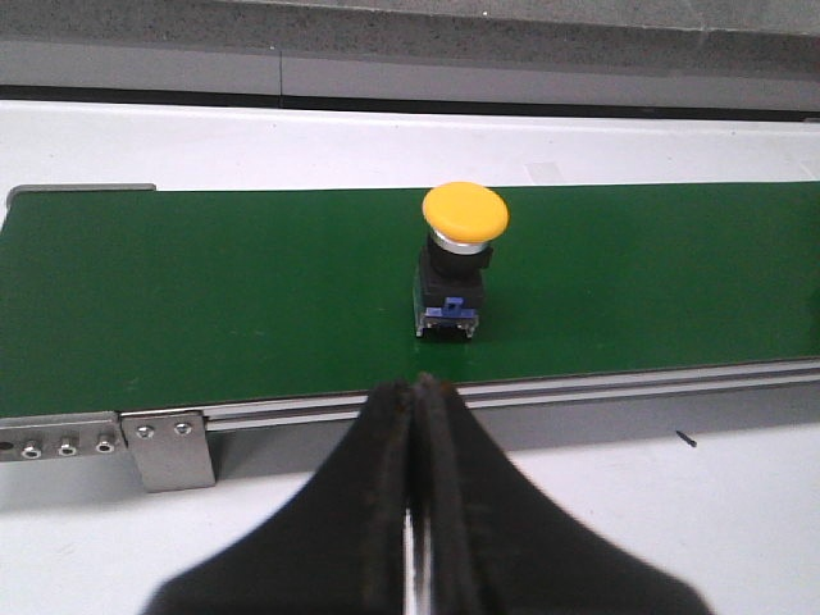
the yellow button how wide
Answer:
37 millimetres
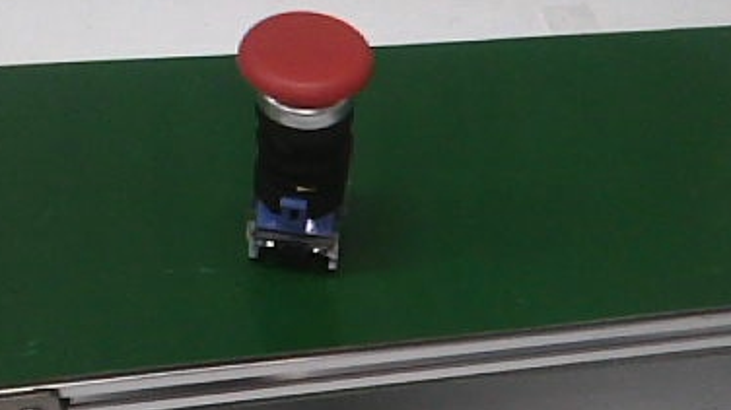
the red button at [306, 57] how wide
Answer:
38 millimetres
